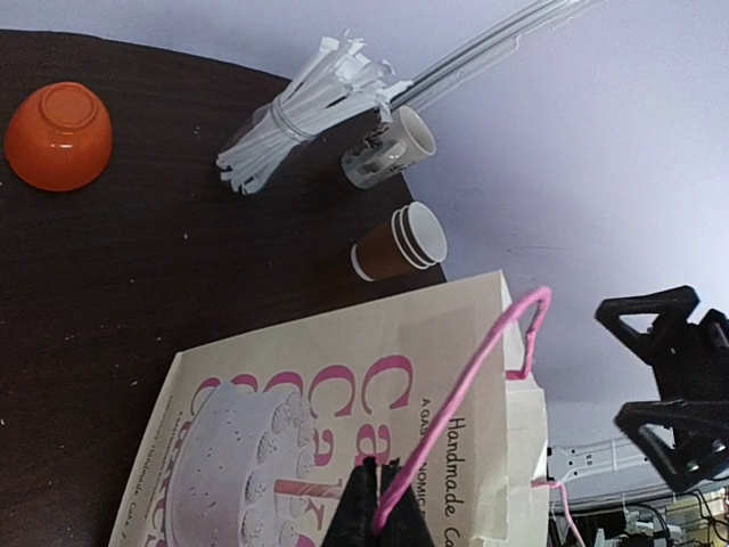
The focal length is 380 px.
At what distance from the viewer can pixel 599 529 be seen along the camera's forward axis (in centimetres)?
104.8

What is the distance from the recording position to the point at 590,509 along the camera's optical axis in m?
0.666

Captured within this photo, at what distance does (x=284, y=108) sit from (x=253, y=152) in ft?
0.238

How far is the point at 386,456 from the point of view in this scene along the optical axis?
0.138 metres

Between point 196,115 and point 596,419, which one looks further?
point 596,419

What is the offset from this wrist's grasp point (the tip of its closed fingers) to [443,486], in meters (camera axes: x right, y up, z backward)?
(0.023, -0.019, -0.028)

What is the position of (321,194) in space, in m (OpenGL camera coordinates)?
(-0.080, 0.135, -0.557)

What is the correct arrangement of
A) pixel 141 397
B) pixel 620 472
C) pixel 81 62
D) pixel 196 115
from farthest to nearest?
pixel 620 472, pixel 196 115, pixel 81 62, pixel 141 397

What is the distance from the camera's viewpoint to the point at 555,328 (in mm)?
706

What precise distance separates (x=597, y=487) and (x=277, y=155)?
882 mm

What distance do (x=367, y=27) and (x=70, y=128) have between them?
0.500 meters

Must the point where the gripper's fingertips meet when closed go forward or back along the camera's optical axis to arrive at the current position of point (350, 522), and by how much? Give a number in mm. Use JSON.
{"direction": "back", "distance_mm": 29}

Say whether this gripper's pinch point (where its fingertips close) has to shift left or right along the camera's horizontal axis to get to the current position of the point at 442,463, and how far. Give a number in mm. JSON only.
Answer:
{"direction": "right", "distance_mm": 23}

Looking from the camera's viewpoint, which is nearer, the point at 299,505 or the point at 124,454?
the point at 299,505

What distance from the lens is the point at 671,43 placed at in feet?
1.550

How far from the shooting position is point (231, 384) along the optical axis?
0.230 m

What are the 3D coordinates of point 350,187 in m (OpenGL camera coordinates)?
(-0.042, 0.162, -0.622)

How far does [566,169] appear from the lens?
2.130 feet

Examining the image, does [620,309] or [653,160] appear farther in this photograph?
[653,160]

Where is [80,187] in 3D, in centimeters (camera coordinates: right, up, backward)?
(-28.0, 9.2, -28.1)

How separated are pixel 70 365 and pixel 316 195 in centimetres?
39.9

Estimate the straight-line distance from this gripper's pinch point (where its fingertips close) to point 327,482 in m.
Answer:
0.065

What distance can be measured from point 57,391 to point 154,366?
0.303ft

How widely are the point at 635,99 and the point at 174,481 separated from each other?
85.0 cm

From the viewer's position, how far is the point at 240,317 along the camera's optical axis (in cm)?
38.4

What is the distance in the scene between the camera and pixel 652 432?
15.9 centimetres

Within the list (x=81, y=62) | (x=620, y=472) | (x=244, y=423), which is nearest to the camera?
(x=244, y=423)
